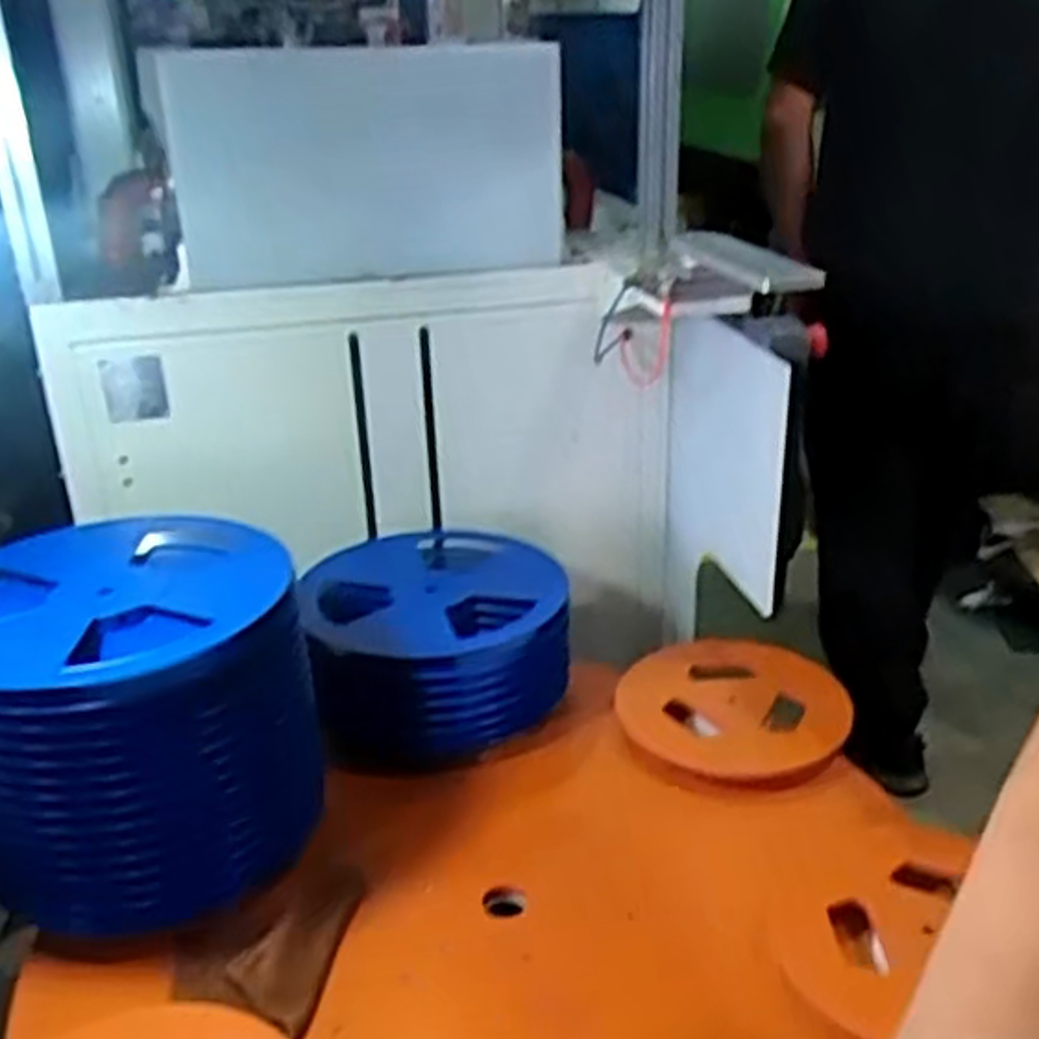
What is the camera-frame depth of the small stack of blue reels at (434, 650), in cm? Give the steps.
Edges: (308, 650), (570, 650)
Physical size across the line of sight ≈ 32.1 cm
Apparent size = 570 - 308 = 262 px
Focal length ≈ 1090 px
Depth = focal length · physical size / apparent size = 1090 · 32.1 / 262 = 133.5 cm
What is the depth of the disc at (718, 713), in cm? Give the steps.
Edges: (613, 708), (852, 708)
Physical size across the line of sight ≈ 28.3 cm
Apparent size = 852 - 613 = 239 px
Depth = focal length · physical size / apparent size = 1090 · 28.3 / 239 = 129.1 cm
